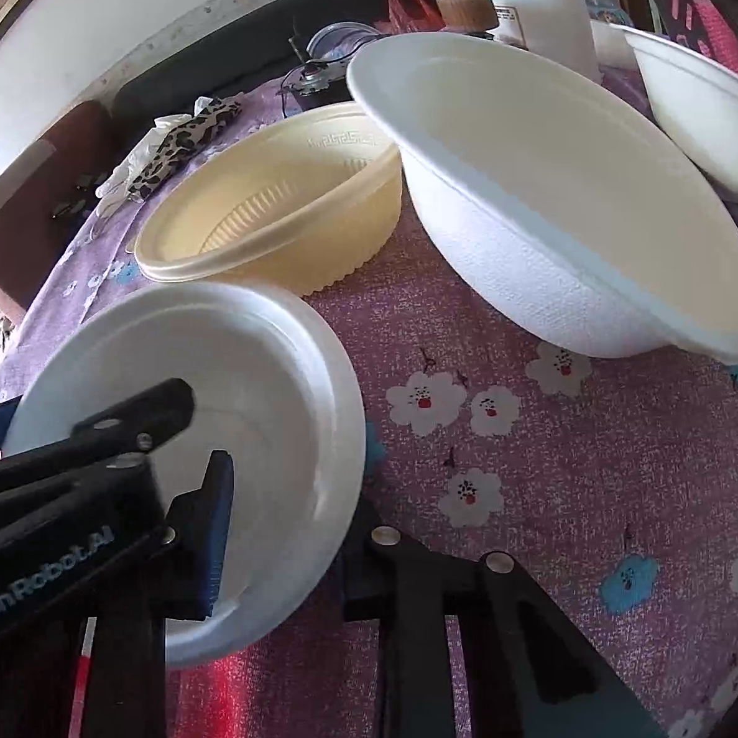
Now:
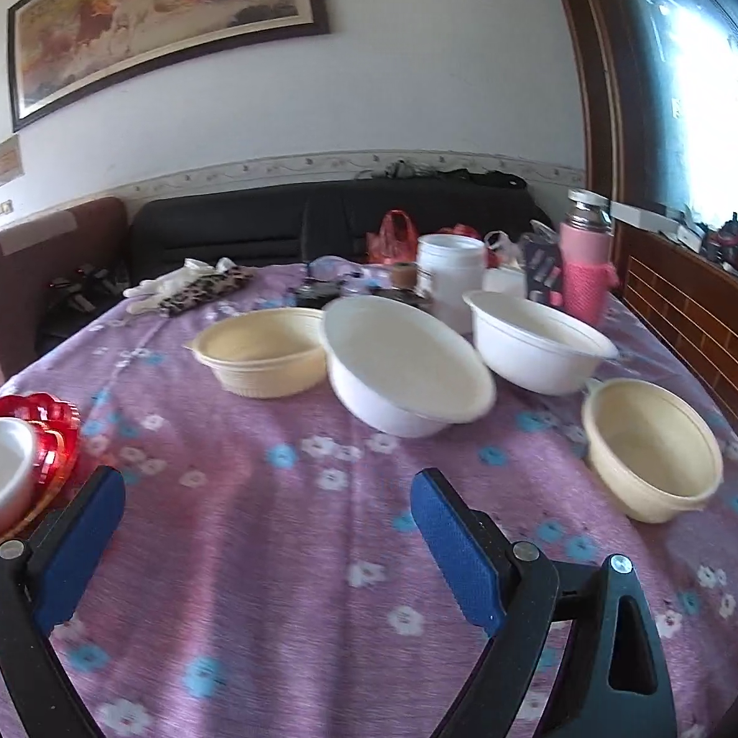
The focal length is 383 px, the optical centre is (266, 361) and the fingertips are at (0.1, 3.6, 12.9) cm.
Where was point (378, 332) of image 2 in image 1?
[484, 104]
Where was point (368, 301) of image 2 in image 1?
[438, 44]
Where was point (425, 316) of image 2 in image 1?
[553, 66]
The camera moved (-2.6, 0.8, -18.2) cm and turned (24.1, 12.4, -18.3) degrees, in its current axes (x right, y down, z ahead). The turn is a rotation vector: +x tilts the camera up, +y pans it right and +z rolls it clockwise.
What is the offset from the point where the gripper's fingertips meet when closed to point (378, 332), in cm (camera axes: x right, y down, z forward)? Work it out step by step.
Match in image 1: (484, 104)
Lens distortion: too large to triangulate
Depth: about 31.7 cm
Right of the camera: about 9.6 cm
Down from the camera: about -2.5 cm
From the fingertips = (right, down, depth) - fingertips = (9.6, -2.5, 31.7) - (0.1, 3.6, 12.9) = (9.5, -6.1, 18.8) cm
Would closing now pinch that exact spot? no
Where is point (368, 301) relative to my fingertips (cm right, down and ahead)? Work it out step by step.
Match in image 1: (438, 44)
Lens distortion: too large to triangulate
Depth: about 33.1 cm
Right of the camera: about 9.1 cm
Down from the camera: about -5.4 cm
From the fingertips = (right, down, depth) - fingertips = (9.1, -5.4, 33.1) - (0.1, 3.6, 12.9) = (9.0, -9.0, 20.2) cm
Would closing now pinch that exact spot? no
